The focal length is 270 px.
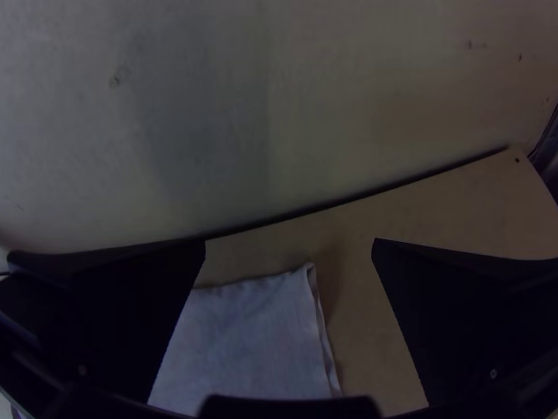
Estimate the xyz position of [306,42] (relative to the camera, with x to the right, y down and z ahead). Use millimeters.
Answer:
(16, -99, 135)

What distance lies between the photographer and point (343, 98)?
17.4 cm

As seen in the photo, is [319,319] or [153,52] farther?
[319,319]

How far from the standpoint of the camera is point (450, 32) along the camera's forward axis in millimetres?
129

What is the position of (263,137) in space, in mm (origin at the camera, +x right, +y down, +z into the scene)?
(-12, -54, 196)

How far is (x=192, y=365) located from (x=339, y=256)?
174mm

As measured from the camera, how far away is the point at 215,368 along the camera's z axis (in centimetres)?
20.7

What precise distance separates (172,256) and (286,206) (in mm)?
195

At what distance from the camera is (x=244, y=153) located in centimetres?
20.6

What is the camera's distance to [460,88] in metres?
0.171

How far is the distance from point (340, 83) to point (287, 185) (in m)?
0.110

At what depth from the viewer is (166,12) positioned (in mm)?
106

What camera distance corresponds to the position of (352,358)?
0.189 m

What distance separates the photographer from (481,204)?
0.216 meters

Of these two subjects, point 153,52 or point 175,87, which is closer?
point 153,52

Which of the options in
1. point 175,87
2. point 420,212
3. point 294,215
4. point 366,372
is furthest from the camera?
point 294,215

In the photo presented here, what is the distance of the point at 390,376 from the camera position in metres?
0.172

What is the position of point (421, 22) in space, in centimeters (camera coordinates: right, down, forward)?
(9.4, -12.0, 12.4)

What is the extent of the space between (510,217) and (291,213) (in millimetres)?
239

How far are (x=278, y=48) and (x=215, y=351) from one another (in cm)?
24.7

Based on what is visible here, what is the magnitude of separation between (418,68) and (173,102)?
0.177 m

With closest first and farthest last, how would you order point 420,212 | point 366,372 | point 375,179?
point 366,372
point 420,212
point 375,179

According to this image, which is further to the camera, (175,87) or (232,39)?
(175,87)
